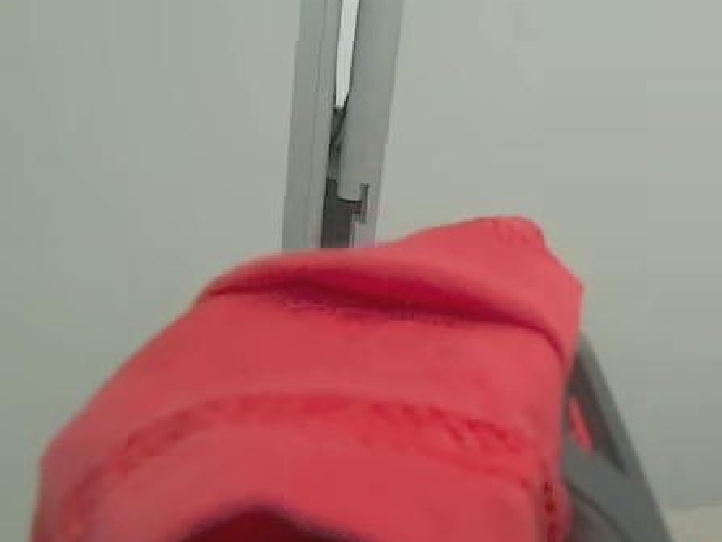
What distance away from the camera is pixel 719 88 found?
0.70 meters

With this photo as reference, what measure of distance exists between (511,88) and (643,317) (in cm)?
27.3

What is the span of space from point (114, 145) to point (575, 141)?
0.37 metres

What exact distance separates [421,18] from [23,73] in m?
0.29

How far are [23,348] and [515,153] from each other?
42.5 cm

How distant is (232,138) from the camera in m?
0.66

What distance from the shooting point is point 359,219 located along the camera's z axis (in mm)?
696

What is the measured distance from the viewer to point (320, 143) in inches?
26.52

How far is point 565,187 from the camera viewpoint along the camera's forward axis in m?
0.71

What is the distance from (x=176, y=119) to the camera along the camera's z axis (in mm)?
649

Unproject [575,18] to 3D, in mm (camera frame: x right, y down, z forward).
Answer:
(180, -216, 664)

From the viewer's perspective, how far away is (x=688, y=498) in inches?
33.94

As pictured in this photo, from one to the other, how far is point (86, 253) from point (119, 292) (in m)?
0.04

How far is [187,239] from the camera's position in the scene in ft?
2.22

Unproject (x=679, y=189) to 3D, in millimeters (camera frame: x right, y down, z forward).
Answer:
(305, -82, 731)

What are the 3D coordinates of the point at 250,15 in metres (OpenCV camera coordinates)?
(-0.079, -0.191, 0.633)

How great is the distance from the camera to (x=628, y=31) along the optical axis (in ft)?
2.21
